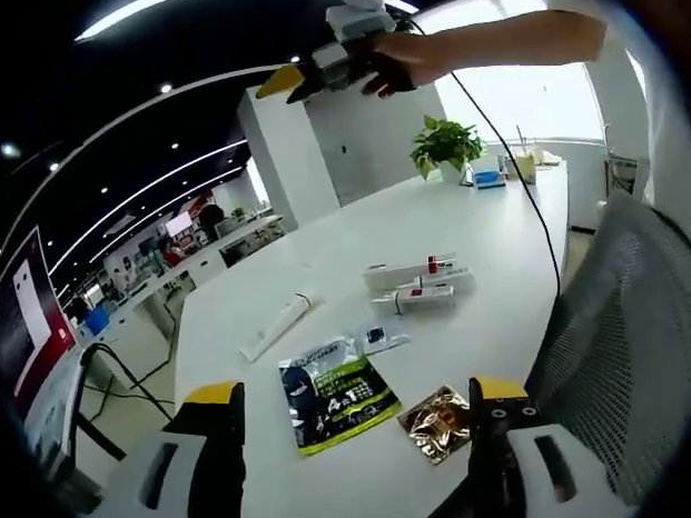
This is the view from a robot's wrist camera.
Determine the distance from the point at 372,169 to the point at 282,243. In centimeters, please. The Euclidean distance from the point at 372,169 to the point at 282,243 measures 254.6 centimeters.
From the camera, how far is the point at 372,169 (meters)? In this image, the depth of the point at 372,169 is roughly 3.205 meters.
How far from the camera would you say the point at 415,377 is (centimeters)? The point at 415,377 sits 22.2 centimeters from the camera.
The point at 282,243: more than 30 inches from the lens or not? yes
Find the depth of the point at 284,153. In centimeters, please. The point at 284,153 is at a depth of 265.0 centimeters.
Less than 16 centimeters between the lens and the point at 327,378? no
